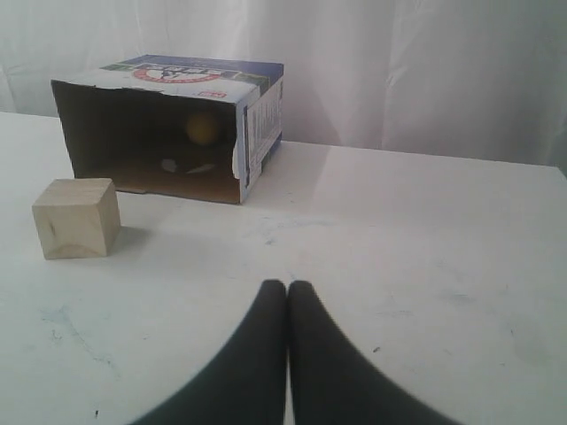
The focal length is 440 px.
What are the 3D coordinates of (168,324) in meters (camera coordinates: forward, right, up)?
(0.374, -0.097, -0.109)

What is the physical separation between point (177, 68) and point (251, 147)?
0.569 ft

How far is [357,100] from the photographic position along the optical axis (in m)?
0.74

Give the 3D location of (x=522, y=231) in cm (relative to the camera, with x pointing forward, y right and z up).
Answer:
(52.2, 28.4, -4.1)

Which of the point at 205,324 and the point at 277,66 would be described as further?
the point at 277,66

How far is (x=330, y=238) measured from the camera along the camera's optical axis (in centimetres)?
49.8

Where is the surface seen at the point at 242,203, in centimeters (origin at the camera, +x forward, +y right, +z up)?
(57.0, -5.2, -0.8)

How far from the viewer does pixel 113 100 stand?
0.62 meters

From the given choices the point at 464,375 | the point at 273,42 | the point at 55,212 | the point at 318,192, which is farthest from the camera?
the point at 273,42

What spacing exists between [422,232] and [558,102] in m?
0.35

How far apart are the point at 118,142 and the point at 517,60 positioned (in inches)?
23.93

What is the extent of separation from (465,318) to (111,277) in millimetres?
333

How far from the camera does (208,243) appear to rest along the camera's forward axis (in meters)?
0.49

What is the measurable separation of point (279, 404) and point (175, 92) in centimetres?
49.1

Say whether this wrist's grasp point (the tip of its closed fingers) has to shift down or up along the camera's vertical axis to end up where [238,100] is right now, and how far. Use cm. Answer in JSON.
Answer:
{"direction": "up", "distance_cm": 14.3}

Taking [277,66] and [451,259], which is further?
[277,66]

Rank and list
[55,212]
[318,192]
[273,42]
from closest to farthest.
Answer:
[55,212] < [318,192] < [273,42]

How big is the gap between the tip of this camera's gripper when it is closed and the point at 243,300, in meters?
0.29

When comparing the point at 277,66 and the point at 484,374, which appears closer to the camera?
the point at 484,374

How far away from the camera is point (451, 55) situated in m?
0.68

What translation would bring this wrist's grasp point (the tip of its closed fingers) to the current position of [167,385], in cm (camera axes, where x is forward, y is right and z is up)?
(20.0, -8.5, -10.4)

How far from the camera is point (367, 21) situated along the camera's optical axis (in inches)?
26.52

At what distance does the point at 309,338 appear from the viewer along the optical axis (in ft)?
0.27

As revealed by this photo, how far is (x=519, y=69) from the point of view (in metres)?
0.66

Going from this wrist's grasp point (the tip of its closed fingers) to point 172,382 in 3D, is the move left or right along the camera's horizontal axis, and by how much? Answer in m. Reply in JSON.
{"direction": "left", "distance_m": 0.082}

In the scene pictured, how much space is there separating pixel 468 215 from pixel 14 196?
1.915 feet

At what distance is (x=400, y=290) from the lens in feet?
1.38
